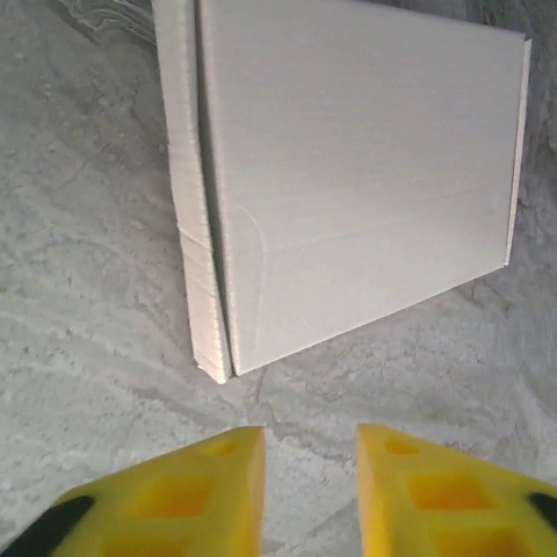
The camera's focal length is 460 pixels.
Input: Compute the lateral displacement of the paper box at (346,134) from the center of the fingertips.
Output: 15 mm right
Input: Would a 50 mm advance of the TCP along its approach vector fall short of the paper box? True or false?
Output: true
Input: How far above or below the gripper's pointing line does the paper box sit in the in-hand camera?
Output: 46 mm up
